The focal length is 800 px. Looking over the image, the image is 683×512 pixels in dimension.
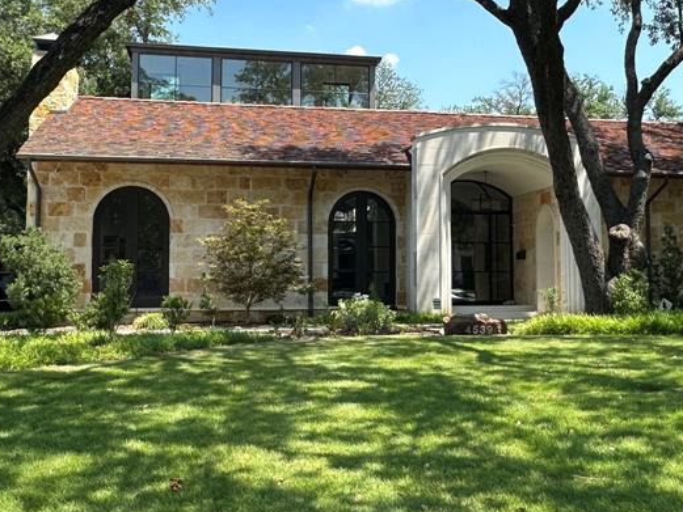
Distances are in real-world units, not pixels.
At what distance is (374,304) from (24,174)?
60.8ft

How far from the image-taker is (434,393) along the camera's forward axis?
7.46 metres

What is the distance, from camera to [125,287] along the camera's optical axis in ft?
42.6

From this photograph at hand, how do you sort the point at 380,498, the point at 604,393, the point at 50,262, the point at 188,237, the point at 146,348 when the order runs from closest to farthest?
1. the point at 380,498
2. the point at 604,393
3. the point at 146,348
4. the point at 50,262
5. the point at 188,237

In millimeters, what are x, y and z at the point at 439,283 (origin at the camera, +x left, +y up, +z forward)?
(-2058, -558, 16542)

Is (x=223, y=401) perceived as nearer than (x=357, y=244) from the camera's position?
Yes

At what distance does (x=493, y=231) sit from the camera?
21.4 meters

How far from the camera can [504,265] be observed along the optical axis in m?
21.2

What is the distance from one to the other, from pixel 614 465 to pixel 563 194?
9497 mm

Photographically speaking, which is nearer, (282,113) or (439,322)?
(439,322)

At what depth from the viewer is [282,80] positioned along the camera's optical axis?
27721 mm

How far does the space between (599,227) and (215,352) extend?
9274 millimetres

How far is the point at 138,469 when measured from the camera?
5.26m

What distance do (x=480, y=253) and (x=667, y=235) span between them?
208 inches

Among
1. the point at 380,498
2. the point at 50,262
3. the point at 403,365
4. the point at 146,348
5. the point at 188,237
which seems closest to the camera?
the point at 380,498

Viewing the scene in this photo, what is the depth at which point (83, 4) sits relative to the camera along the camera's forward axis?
2945 cm

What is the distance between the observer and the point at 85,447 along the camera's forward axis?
19.1 ft

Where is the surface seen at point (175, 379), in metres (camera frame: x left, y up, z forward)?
(1.69, -1.26, 8.61)

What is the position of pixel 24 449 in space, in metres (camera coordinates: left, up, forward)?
(2.12, -1.30, 5.78)

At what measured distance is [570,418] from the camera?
6.34m

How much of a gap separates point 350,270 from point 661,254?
6.92 meters

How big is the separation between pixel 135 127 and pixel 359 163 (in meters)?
5.10

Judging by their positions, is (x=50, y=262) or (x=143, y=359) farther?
(x=50, y=262)
